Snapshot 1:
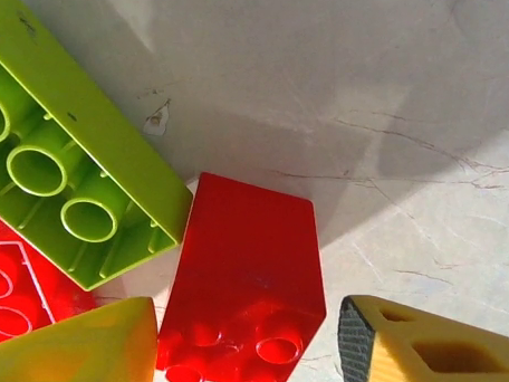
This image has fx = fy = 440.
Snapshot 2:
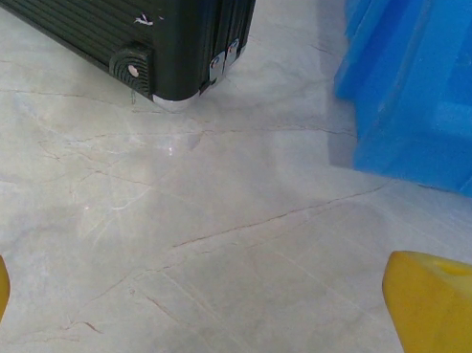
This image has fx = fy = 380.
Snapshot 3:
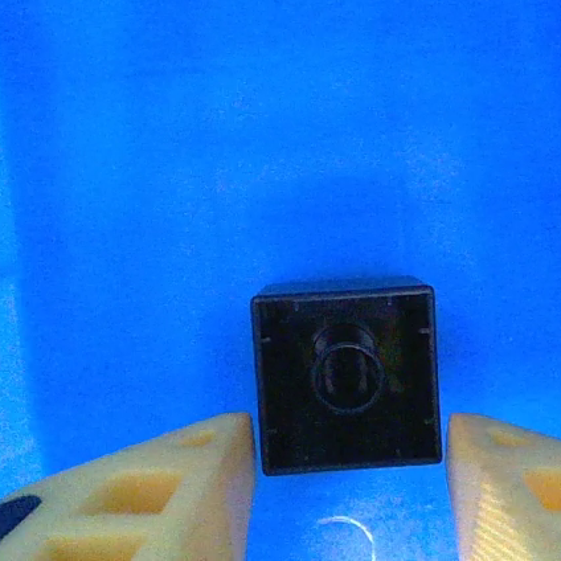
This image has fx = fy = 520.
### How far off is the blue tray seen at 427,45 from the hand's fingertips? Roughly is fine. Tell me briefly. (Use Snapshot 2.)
Something like 10 cm.

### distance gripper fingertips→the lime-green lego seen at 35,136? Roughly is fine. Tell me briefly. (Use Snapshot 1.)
Approximately 6 cm.

